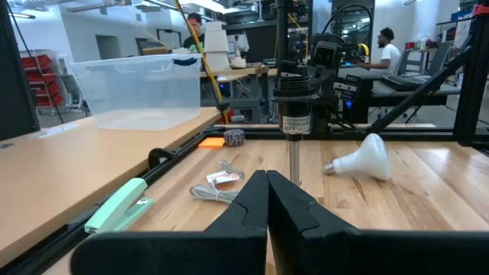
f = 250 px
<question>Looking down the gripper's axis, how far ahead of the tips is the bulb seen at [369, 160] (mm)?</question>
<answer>approx. 331 mm</answer>
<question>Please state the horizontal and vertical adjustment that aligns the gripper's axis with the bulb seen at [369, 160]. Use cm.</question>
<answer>right by 22.2 cm; down by 14.2 cm</answer>
